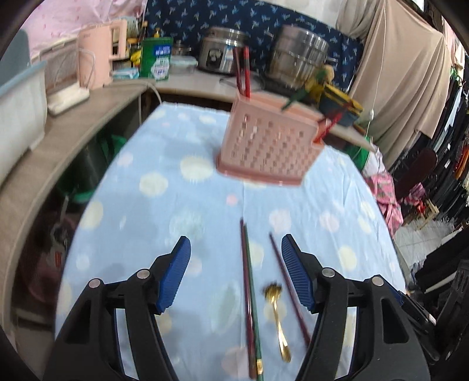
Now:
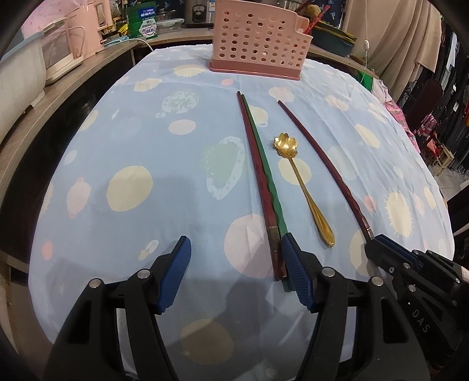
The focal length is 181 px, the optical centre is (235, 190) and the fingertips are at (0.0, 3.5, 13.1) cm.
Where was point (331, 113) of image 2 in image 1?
[321, 239]
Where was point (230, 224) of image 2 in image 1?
[225, 353]
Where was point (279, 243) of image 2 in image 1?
[256, 368]
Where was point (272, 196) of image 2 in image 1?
[255, 335]
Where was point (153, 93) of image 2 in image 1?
[160, 204]
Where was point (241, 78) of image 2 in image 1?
[246, 194]
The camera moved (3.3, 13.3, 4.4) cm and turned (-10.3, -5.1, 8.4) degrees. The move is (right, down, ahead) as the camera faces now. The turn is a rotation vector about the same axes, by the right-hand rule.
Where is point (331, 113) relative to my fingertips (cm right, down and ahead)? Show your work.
Match in image 1: (321, 239)
Lens distortion: too large to triangulate
Estimated depth ≈ 23.7 cm
Right of the camera ≈ 15.3 cm
Down from the camera ≈ -12.0 cm
From the fingertips = (right, down, depth) - fingertips = (15.3, -12.0, 23.7) - (0.0, 3.5, 13.1) = (15.3, -15.5, 10.6) cm
Would the fingertips close on that exact spot? no
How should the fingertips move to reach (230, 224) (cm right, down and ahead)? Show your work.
Match in image 1: (225, 353)
Lens distortion: too large to triangulate
Estimated depth ≈ 13.3 cm
Right of the camera = (x - centre x) * depth / focal length = (230 - 235) * 13.3 / 181 = -0.4 cm
Down from the camera = (y - centre y) * depth / focal length = (224 - 190) * 13.3 / 181 = 2.5 cm
From the fingertips = (right, down, depth) - fingertips = (-0.4, 2.5, 13.3) - (0.0, 3.5, 13.1) = (-0.4, -1.0, 0.2) cm
Would the fingertips close on that exact spot? yes
